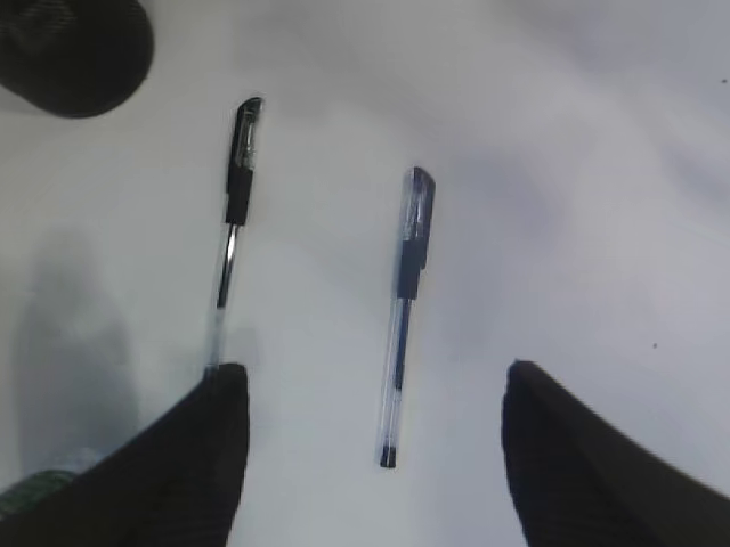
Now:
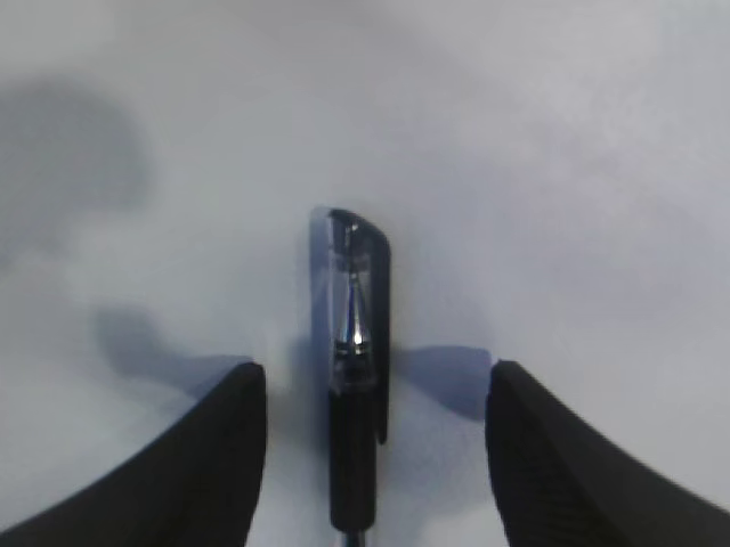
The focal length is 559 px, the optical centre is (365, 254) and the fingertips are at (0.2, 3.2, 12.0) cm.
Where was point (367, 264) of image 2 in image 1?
[424, 191]
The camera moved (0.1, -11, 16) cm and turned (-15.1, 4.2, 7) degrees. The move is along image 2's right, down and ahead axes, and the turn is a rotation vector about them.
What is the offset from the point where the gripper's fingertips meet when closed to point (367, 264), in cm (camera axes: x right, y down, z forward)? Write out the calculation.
Match in image 1: (424, 191)
Lens distortion: small
With the camera's turn undone = (424, 191) rotated by (15.1, -4.2, -7) degrees = (367, 30)
Parallax in y = 30 - 264 = -234 px
Pixels from centre = 30 - 254 = -224 px
Depth = (focal length * move down - pixels from centre * move ahead) / parallax = (559 * (-11) - (-224) * 16) / (-234) = (-6149 - (-3584)) / (-234) = -2565 / (-234) = 11.0 cm
Right of the camera = (x - centre x) * depth / focal length = (367 - 365) * 11.0 / 559 = 0.0 cm
Down from the camera = (y - centre y) * depth / focal length = (264 - 254) * 11.0 / 559 = 0.2 cm
From the fingertips = (right, down, depth) - fingertips = (0.0, 0.2, 11.0) - (0.2, 3.2, 12.0) = (-0.2, -3.0, -1.0) cm
Between the fingers? no
